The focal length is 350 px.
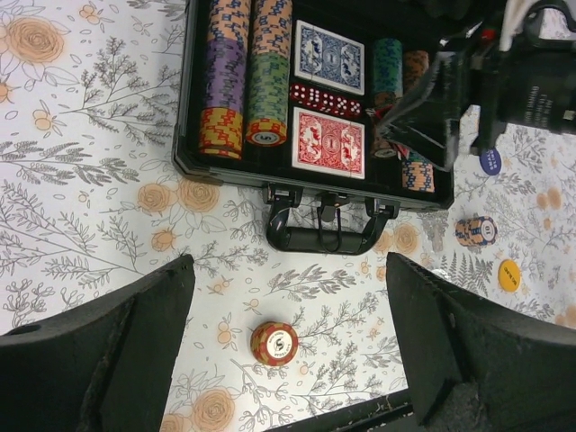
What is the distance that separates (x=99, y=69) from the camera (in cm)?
31.0

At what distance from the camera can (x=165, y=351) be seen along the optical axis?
0.377 ft

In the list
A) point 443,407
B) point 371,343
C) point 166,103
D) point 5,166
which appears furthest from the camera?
point 371,343

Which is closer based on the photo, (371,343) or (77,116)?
(77,116)

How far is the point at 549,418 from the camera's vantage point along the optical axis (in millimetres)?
59

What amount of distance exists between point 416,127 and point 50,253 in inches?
12.34

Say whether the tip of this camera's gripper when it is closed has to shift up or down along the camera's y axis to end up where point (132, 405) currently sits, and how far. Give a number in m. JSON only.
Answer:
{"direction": "down", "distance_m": 0.030}

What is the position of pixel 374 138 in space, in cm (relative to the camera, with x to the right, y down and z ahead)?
(9.3, -9.0, 40.2)

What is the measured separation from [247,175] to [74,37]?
194 mm

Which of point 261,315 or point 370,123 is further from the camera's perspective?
point 370,123

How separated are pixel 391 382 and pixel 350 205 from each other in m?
0.21

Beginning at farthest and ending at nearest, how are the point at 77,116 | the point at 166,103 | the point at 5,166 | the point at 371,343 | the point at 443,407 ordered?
the point at 371,343
the point at 166,103
the point at 77,116
the point at 5,166
the point at 443,407

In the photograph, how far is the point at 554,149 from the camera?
2.068ft

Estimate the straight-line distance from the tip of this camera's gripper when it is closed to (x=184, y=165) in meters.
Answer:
0.17

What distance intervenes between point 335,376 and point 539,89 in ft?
1.04

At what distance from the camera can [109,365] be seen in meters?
0.08

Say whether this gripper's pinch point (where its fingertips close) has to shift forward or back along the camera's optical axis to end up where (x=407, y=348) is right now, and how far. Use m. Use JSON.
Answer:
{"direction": "back", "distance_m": 0.029}

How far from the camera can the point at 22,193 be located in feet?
0.90

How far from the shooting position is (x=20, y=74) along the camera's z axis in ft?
0.93

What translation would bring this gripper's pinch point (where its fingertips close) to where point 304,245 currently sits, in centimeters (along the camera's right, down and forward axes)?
(1.3, 0.9, 21.0)

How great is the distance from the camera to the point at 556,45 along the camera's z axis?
0.22m

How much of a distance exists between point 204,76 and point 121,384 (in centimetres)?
28.8

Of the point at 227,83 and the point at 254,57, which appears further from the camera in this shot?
the point at 254,57

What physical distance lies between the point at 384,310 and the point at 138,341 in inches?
14.36

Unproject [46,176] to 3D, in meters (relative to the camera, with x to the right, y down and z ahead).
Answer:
(-0.201, -0.033, 0.284)

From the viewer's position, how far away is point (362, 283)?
0.41 meters

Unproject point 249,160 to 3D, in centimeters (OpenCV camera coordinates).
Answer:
(-4.3, -5.6, 34.9)
